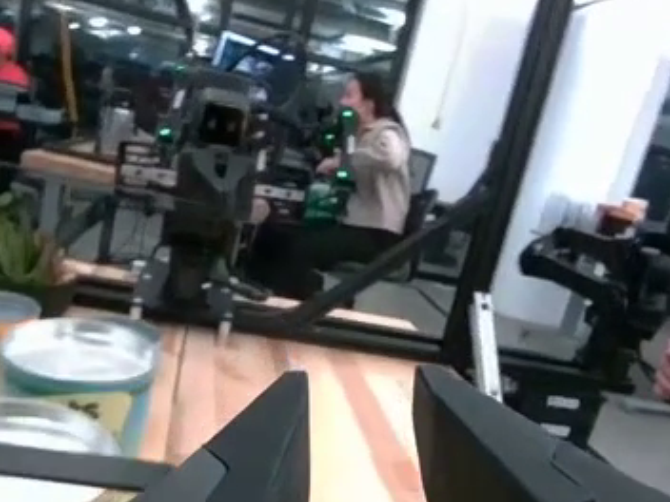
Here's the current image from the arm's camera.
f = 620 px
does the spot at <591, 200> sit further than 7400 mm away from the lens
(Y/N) N
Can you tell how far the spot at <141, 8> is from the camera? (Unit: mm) 3835 mm from the camera.
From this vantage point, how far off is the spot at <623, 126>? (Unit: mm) Around 4369 mm.
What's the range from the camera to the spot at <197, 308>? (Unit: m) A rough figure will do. That's 0.73 m.
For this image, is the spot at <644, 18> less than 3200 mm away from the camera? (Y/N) N
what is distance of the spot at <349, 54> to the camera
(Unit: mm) I'd estimate 4429 mm.
